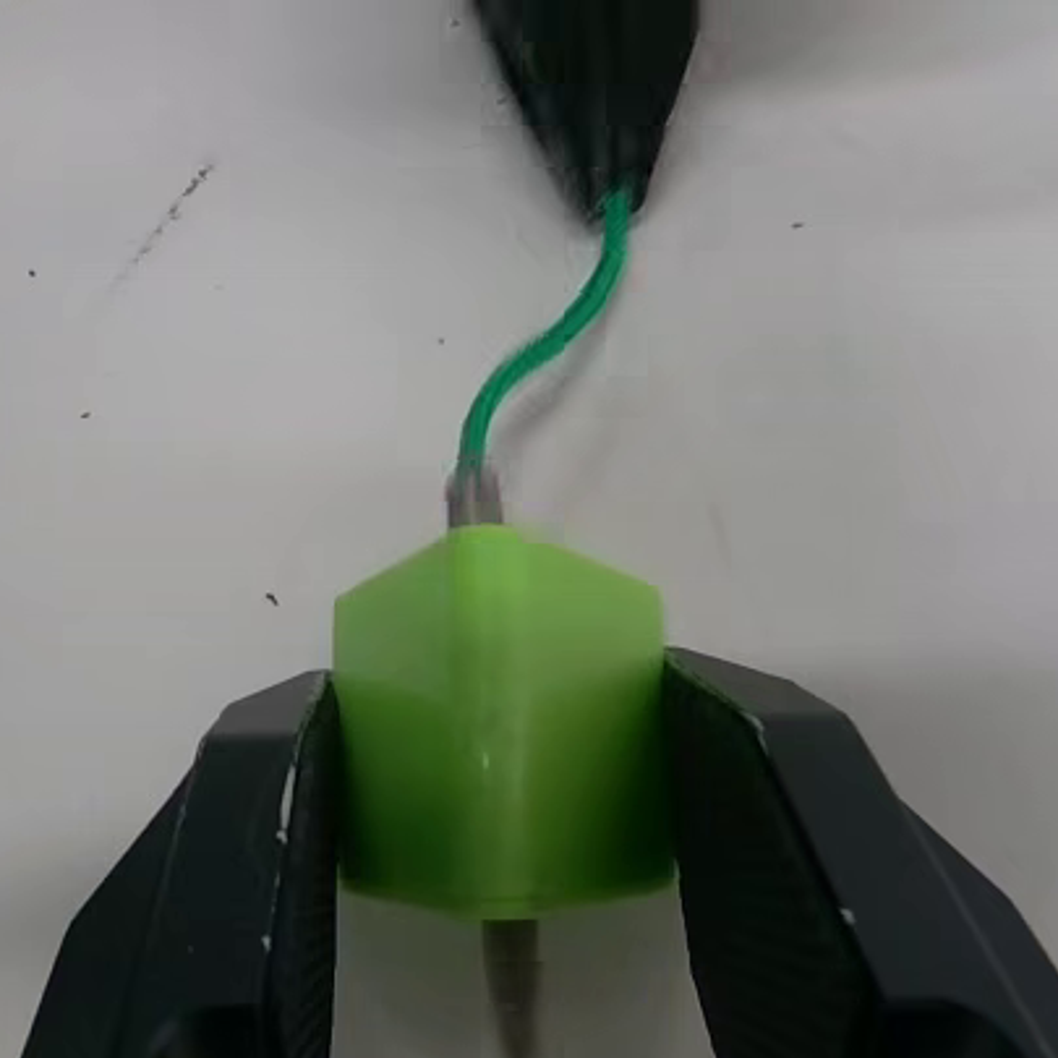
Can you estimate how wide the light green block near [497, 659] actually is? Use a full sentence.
The estimated width of the light green block near [497, 659] is 28 mm.

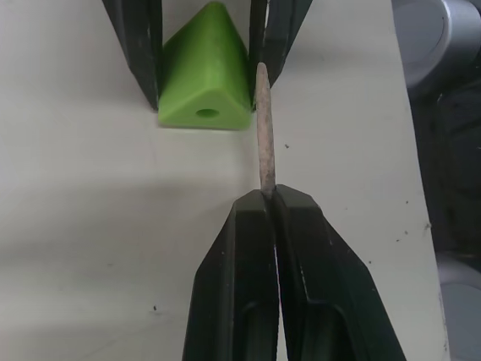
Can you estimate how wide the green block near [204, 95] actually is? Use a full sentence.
The estimated width of the green block near [204, 95] is 26 mm.

